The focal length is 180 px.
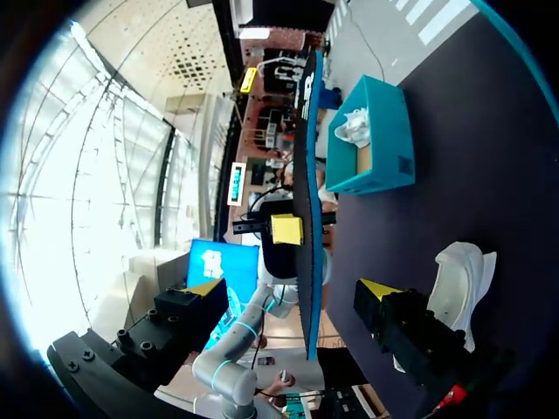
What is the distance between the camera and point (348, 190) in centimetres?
64.3

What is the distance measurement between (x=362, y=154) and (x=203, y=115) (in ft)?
20.720

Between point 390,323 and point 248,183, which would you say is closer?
point 390,323

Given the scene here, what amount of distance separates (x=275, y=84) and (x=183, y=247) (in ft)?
20.959

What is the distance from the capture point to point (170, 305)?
2.38 inches

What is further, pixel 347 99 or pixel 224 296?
pixel 347 99

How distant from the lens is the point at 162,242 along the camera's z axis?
4.979 m

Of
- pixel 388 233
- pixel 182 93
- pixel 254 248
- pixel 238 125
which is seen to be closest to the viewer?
pixel 388 233

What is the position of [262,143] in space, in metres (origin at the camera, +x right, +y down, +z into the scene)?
(-1.123, -2.748, 6.679)

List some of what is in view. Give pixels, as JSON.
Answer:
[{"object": "insole", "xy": [305, 175]}, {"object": "sneaker", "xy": [458, 278]}]

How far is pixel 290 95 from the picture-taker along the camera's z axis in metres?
5.458

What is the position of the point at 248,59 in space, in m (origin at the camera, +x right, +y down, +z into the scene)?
(-1.505, -5.417, 4.596)

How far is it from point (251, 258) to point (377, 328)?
155.4cm

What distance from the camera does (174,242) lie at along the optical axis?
210.62 inches

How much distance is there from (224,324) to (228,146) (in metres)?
6.710

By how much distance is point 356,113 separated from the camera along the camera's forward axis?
20.02 inches

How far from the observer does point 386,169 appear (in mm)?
368

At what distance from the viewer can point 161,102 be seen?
3882 mm
